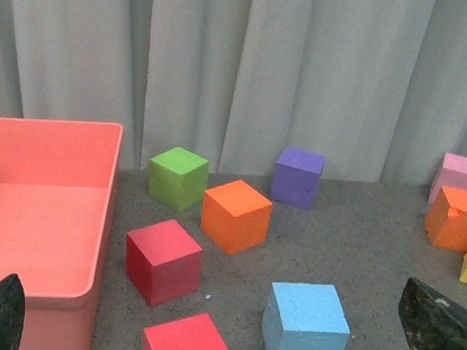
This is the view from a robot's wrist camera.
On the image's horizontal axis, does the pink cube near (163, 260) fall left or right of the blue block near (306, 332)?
left
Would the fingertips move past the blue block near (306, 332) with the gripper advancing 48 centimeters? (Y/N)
Y
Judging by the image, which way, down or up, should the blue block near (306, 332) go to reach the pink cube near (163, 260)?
up
